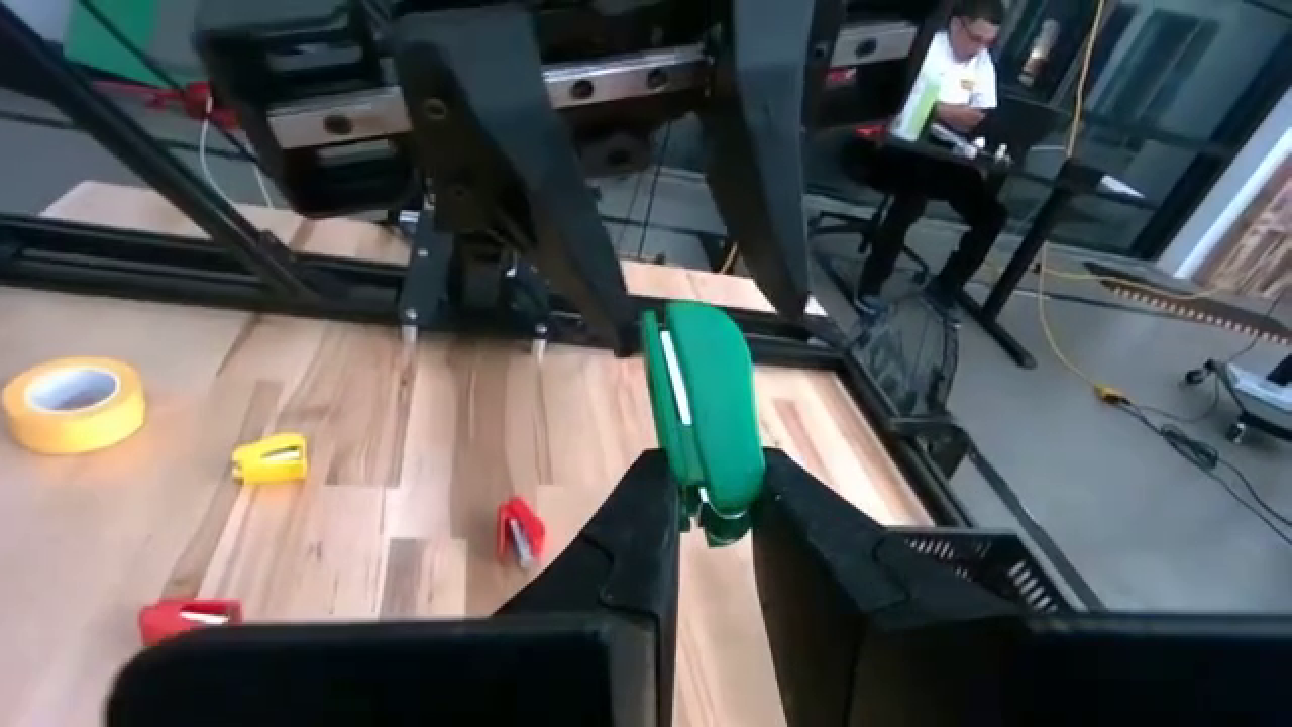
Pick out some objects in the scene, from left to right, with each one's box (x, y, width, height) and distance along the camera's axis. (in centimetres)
1. yellow tape roll: [2, 357, 143, 97], 38.5 cm
2. yellow stapler: [232, 432, 75, 53], 39.2 cm
3. red stapler: [497, 497, 48, 72], 39.5 cm
4. black office chair: [807, 170, 124, 115], 331.6 cm
5. black desk: [884, 137, 271, 233], 254.6 cm
6. black laptop: [967, 95, 99, 65], 247.4 cm

